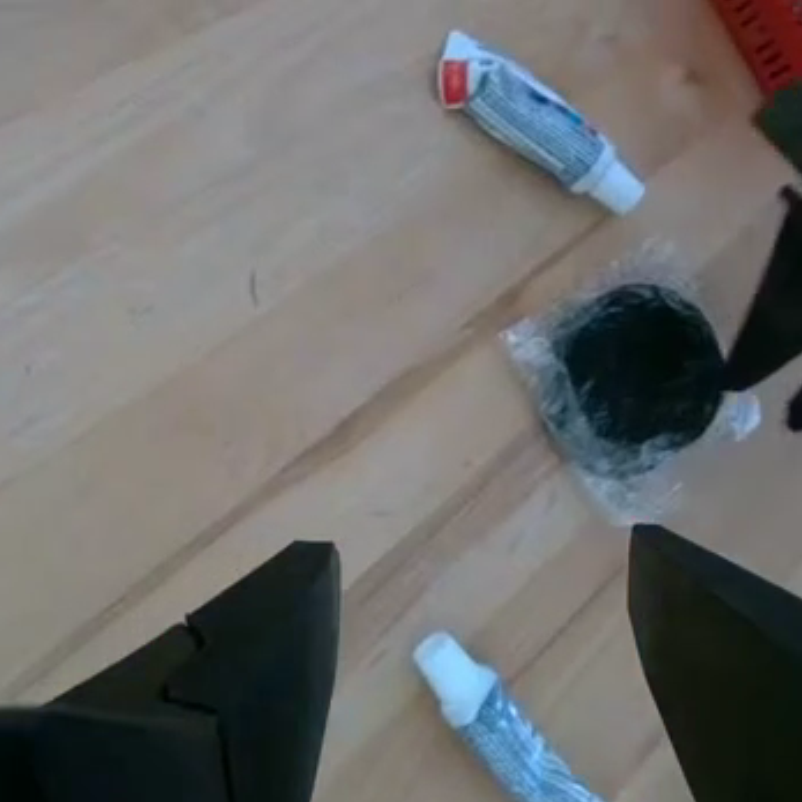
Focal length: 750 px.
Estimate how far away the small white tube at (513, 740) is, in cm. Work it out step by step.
True size ≈ 2.1 cm
Edge pixels: (486, 764), (530, 727)
Size in the image = √((530 − 486)² + (764 − 727)²) = 57 px
Depth = focal length × true size / size in the image = 750 × 2.1 / 57 = 27.6 cm
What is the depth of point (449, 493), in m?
0.283
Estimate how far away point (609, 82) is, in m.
0.333
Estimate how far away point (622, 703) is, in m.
0.304
